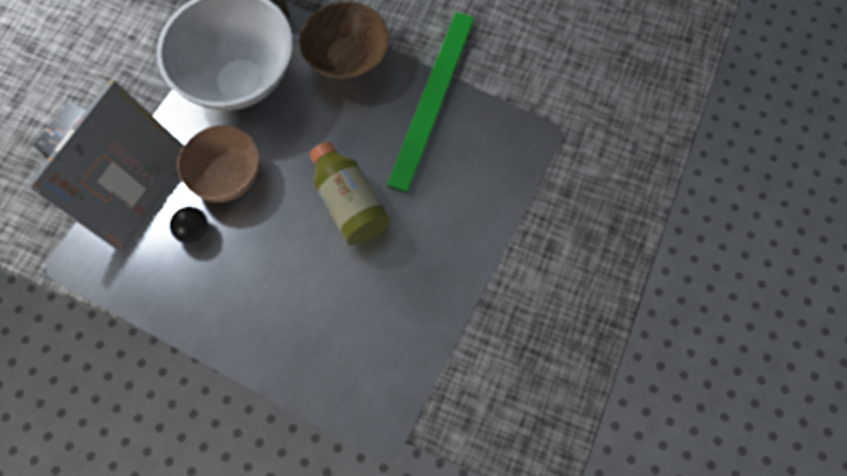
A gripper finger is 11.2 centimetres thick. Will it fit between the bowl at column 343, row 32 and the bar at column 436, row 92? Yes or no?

no

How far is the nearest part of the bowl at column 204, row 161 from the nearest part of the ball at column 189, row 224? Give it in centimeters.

1.0

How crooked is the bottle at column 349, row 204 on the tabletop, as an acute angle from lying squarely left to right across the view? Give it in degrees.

60

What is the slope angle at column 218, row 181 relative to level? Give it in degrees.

1

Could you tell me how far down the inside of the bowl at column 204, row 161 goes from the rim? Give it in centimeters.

3.6

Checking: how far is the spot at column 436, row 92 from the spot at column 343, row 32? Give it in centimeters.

14.2

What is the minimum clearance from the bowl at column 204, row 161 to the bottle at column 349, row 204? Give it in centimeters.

5.6

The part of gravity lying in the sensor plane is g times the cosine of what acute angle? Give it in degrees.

71

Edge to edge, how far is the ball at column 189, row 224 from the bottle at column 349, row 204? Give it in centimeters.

12.3

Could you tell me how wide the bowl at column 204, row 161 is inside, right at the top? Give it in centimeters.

8.7

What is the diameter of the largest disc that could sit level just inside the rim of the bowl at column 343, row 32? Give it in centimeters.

10.0

